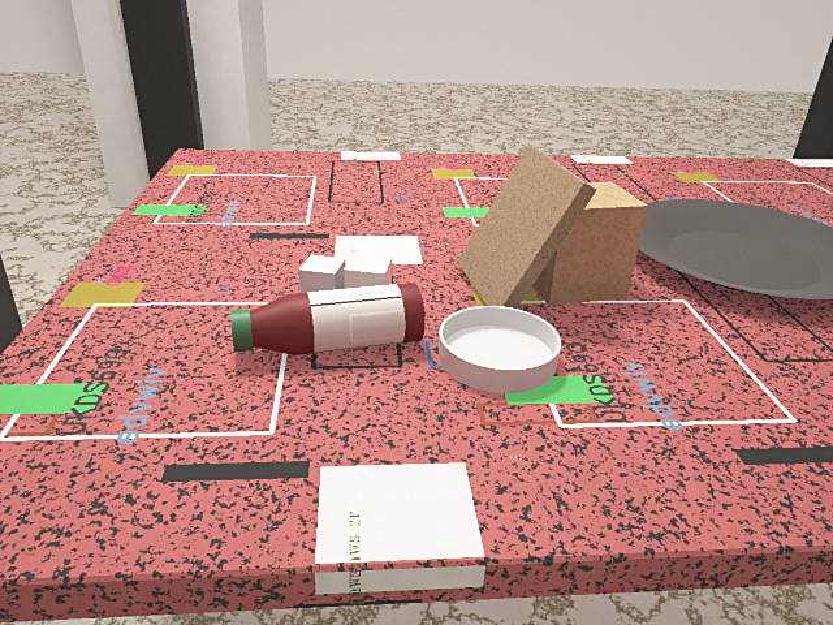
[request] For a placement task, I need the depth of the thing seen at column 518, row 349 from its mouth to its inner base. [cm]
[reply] 1.6
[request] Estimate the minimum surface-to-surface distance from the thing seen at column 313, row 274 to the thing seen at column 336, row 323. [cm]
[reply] 3.8
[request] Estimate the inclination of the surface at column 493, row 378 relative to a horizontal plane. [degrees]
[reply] 88
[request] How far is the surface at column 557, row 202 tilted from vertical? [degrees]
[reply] 28
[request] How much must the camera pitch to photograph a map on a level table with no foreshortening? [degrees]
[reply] 60
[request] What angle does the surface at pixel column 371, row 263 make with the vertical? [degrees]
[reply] 90
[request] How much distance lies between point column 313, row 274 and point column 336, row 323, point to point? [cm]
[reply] 8.8
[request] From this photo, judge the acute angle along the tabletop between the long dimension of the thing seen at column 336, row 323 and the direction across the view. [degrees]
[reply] 16
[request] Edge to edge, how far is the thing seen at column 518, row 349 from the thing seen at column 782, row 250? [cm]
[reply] 16.3
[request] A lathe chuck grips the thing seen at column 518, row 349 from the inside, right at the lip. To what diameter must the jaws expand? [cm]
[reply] 8.3
